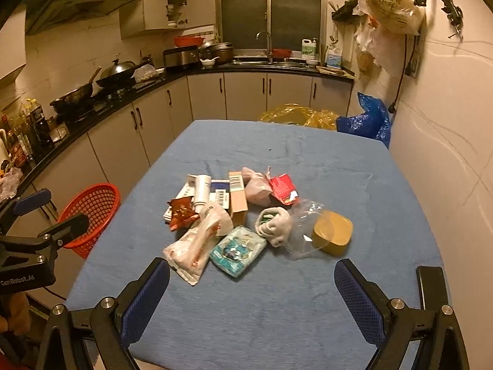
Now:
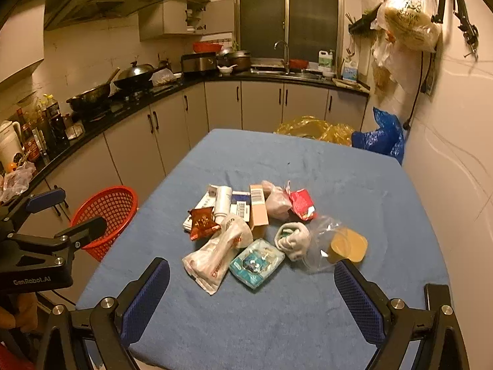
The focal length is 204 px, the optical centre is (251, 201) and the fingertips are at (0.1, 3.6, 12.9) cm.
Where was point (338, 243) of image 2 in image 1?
[321, 227]
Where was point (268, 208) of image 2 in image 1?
[247, 194]
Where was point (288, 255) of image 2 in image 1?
[270, 240]
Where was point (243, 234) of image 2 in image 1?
[221, 221]
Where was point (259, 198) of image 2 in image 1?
[238, 185]
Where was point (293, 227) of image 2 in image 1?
[273, 212]
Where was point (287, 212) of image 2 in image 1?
[268, 198]
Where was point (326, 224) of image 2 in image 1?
[307, 207]
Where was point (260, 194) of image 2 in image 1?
[239, 181]
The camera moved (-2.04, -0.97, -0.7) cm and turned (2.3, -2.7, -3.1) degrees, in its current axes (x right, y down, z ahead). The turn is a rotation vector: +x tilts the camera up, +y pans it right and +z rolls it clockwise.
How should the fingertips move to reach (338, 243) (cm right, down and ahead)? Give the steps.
Match in image 1: (321, 227)
Lens distortion: small
With the camera's turn undone = (321, 227) rotated by (-2.3, 2.7, 3.1) degrees = (331, 240)
Shift in x = 331 - 338 = -7 px, too small to triangulate
Estimated depth: about 31.6 cm
Right of the camera: about 14.6 cm
Down from the camera: about 7.1 cm
Offset = (right, down, depth) - fingertips = (14.6, 7.1, 31.6) - (0.1, 3.6, 12.9) = (14.5, 3.5, 18.7) cm
Between the fingers? no
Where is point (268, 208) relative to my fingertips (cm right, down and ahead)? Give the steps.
Match in image 1: (247, 194)
Lens distortion: small
With the camera's turn undone = (247, 194) rotated by (-2.3, 2.7, 3.1) degrees = (257, 202)
Shift in x = 257 - 268 = -11 px
Pixels from centre = 257 - 251 = 6 px
Depth = (focal length * move right - pixels from centre * move ahead) / shift = (204 * (-2.04) - 6 * (-0.7)) / (-11) = (-416.16 - (-4.2)) / (-11) = -411.96 / (-11) = 37.5 cm
Right of the camera = (x - centre x) * depth / focal length = (268 - 251) * 37.5 / 204 = 3.1 cm
Down from the camera = (y - centre y) * depth / focal length = (208 - 201) * 37.5 / 204 = 1.3 cm
Offset = (right, down, depth) - fingertips = (3.1, 1.3, 37.5) - (0.1, 3.6, 12.9) = (3.0, -2.3, 24.6) cm
Between the fingers? no
